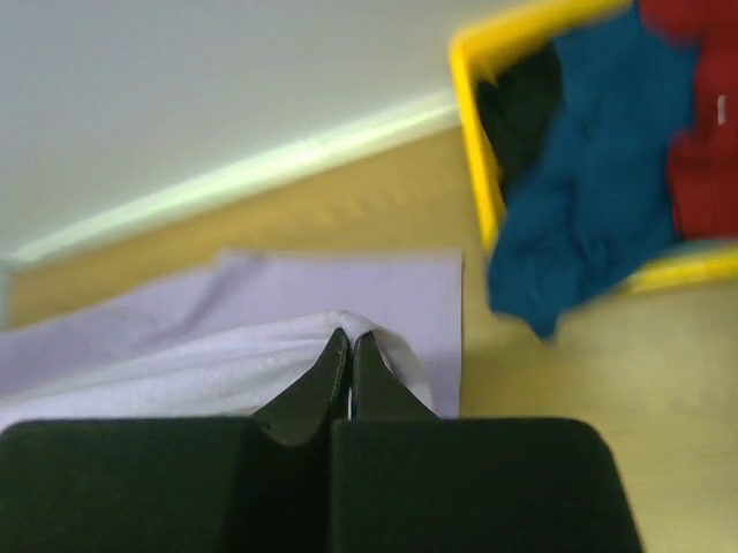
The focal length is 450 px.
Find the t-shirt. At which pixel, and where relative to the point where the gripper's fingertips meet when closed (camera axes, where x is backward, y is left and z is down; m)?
(290, 302), offset (-0.362, 0.087, 0.007)

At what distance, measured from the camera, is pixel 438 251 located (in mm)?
450

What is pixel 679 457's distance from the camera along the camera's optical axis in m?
0.340

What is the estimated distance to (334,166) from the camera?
0.520 m

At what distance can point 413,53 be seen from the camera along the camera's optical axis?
0.411 metres

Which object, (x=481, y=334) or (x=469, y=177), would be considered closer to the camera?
(x=481, y=334)

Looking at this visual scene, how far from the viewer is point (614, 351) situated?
1.215 ft

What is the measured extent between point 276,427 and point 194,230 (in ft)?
1.875

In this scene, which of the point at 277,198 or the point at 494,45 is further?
the point at 277,198

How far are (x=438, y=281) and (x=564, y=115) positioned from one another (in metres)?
0.183

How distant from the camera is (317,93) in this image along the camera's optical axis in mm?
448

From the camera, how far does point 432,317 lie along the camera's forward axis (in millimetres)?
439

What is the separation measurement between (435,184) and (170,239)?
37.2cm

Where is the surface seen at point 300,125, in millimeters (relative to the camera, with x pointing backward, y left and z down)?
(-495, 79, -169)

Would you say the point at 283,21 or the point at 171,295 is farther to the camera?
the point at 171,295

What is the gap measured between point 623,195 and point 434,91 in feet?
0.784

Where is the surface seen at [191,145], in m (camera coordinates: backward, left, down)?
(-0.508, 0.203, -0.151)

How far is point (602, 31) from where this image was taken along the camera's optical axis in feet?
1.096
